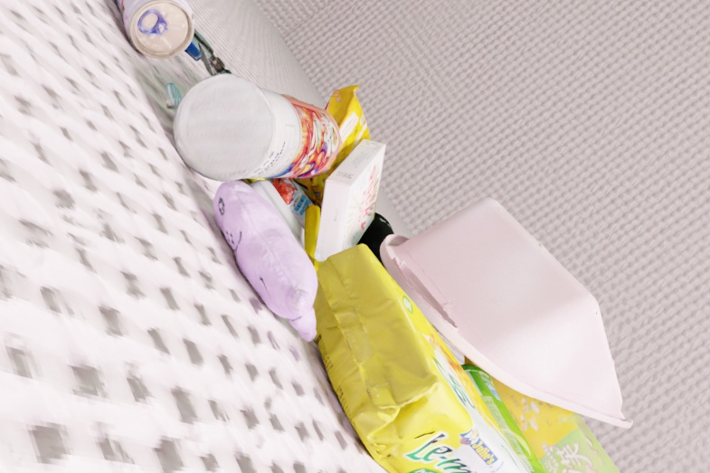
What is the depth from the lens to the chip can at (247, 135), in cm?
65.1
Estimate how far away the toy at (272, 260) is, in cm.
51.3
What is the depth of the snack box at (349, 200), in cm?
80.5
